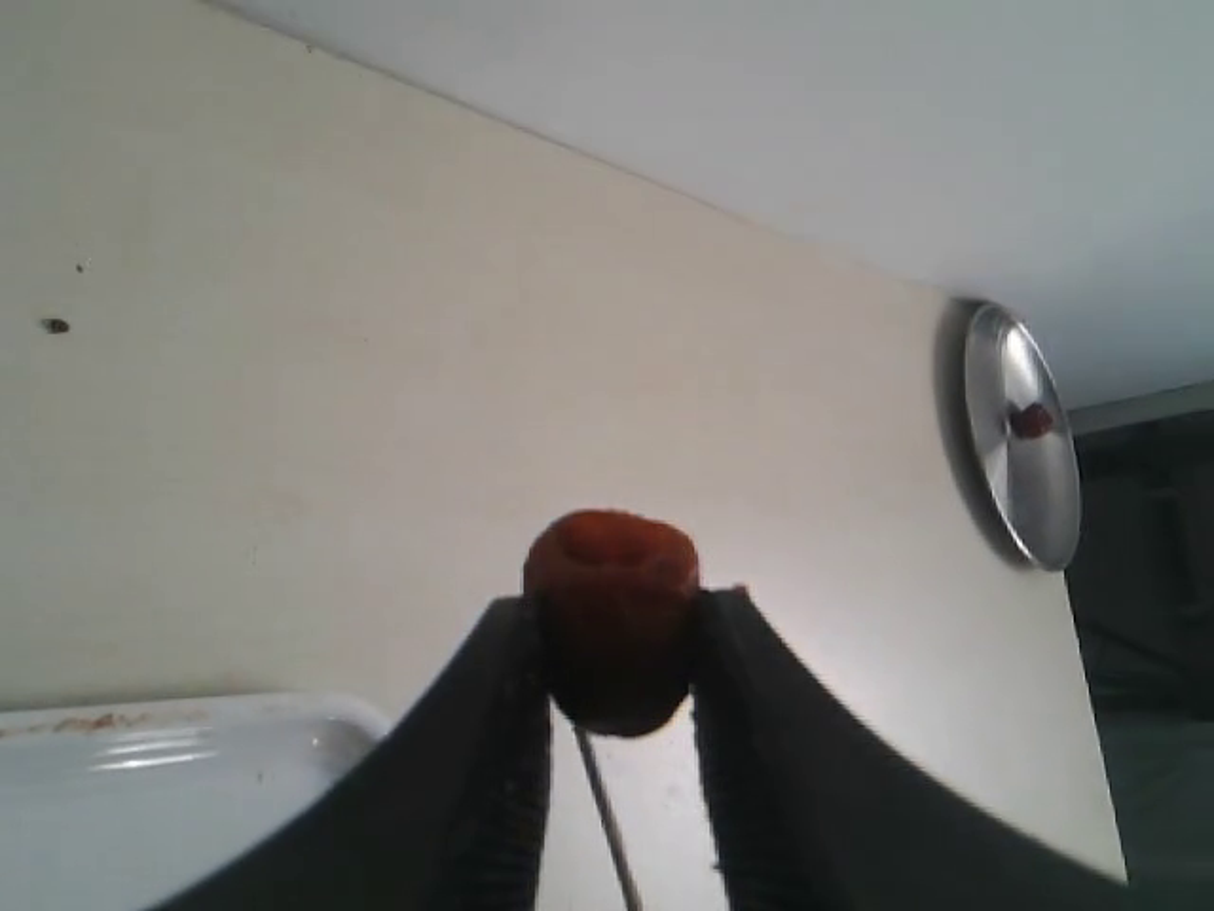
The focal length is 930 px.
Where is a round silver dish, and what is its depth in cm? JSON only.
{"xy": [1017, 418], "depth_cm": 76.2}
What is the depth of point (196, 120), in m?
0.288
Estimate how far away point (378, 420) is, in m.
0.312
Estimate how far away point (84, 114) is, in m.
0.263
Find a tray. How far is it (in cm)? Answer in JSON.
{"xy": [133, 798], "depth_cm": 23.0}
